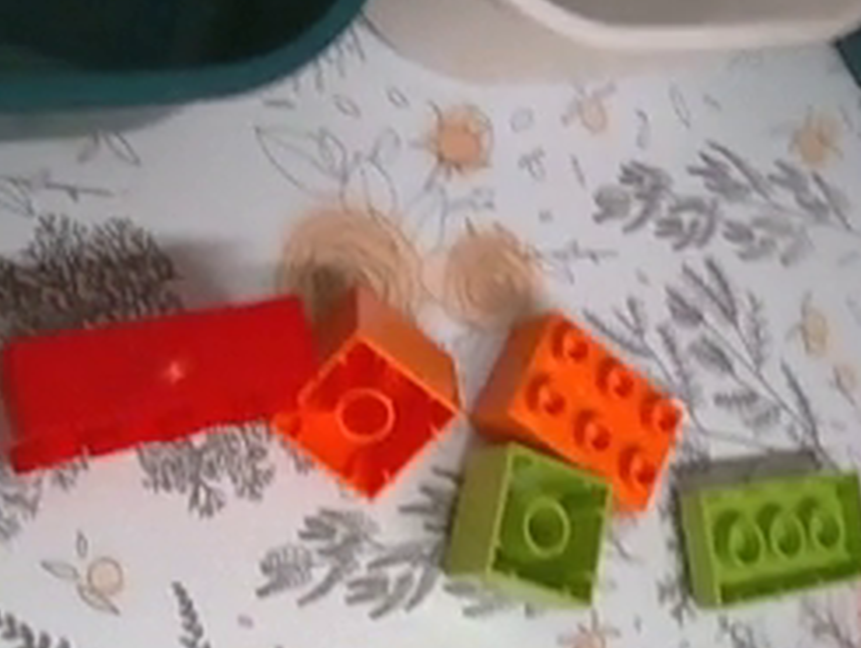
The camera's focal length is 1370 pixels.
Question: Pulling the orange brick seen at <561, 397> toward the side edge of the photo it's farthest from: left or right?
Answer: left

Question: What sign is the orange brick seen at <561, 397>'s horizontal offset from centre if rightward counts as positive, positive or negative?
Answer: positive

